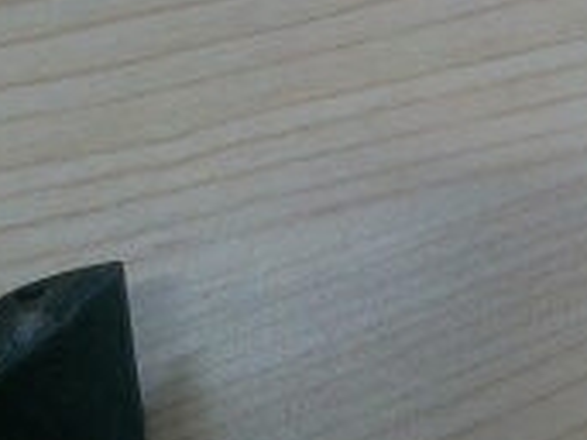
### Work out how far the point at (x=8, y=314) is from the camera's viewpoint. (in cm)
About 8.1 cm.

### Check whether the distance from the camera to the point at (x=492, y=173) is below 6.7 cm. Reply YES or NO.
NO

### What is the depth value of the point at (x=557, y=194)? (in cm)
Its depth is about 11.3 cm.

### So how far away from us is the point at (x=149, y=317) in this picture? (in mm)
It's about 116 mm away.

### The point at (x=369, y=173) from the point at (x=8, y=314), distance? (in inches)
Approximately 2.3 in.

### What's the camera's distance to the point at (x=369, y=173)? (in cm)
12.1 cm, roughly.

